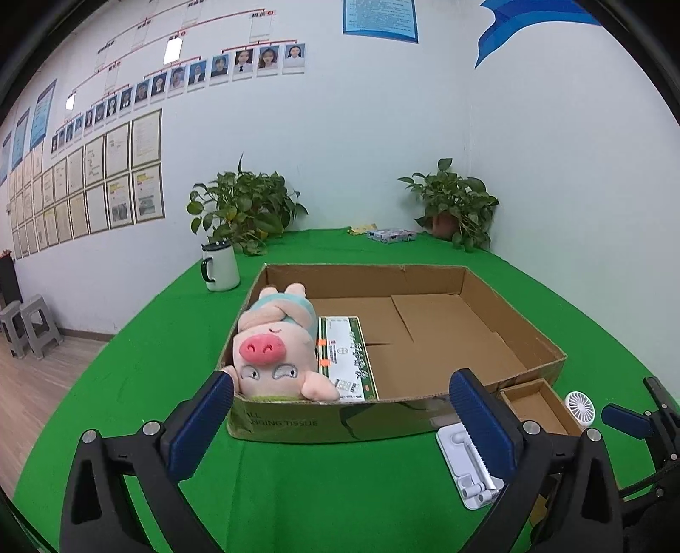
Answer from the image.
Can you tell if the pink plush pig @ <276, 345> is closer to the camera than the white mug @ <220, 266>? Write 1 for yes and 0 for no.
1

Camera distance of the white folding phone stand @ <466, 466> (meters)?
0.212 m

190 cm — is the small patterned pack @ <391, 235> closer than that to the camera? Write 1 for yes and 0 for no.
1

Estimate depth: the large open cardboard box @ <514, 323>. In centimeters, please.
38.8 cm

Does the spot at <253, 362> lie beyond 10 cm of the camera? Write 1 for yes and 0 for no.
1

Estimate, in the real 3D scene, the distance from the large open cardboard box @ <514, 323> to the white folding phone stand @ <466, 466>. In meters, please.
0.283 m

